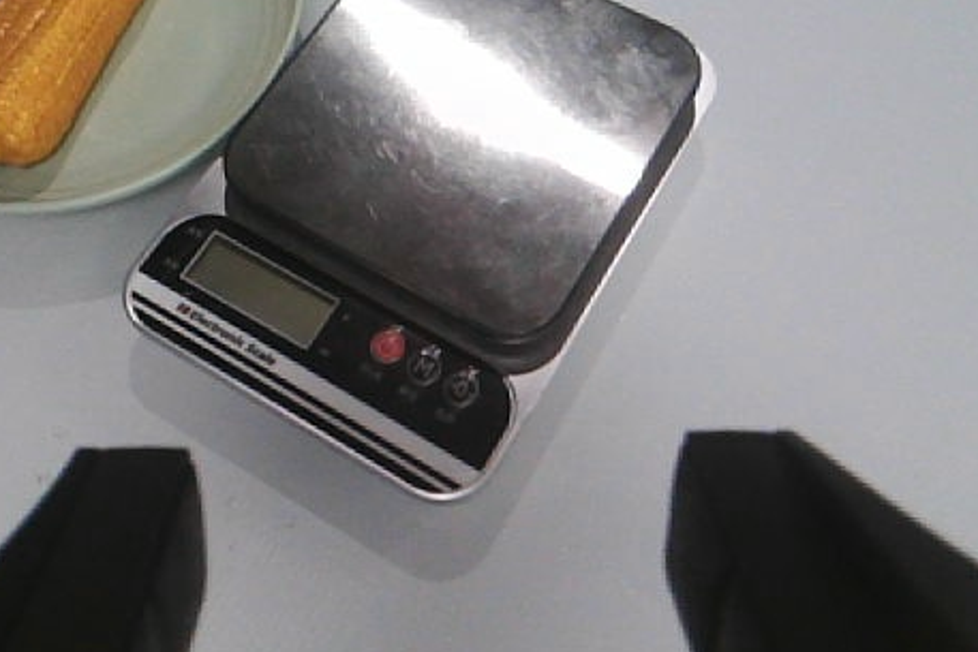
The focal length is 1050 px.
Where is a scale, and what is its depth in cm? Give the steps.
Location: (401, 238)
Opposite edges: (266, 95), (596, 293)
Apparent span = √((596 - 266)² + (293 - 95)²) = 385 px
Physical span ≈ 13.9 cm
Distance = focal length × physical span / apparent span = 1050 × 13.9 / 385 = 37.9 cm
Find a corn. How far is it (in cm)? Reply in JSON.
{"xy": [24, 71], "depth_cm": 38.6}
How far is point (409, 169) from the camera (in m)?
0.371
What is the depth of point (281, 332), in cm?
36.0
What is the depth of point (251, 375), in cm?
35.4
